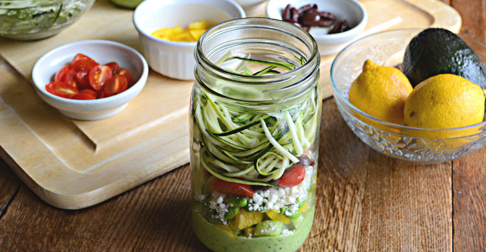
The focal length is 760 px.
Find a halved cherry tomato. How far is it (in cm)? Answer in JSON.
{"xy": [232, 188], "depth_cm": 56.7}
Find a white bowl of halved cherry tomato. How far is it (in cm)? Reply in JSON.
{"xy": [90, 78], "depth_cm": 73.8}
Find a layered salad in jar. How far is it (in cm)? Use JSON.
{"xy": [254, 166], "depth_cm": 54.9}
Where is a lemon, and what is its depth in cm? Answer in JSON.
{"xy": [380, 92], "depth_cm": 67.1}
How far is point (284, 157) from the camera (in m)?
0.554
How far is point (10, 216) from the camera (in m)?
0.651
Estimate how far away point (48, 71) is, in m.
0.754
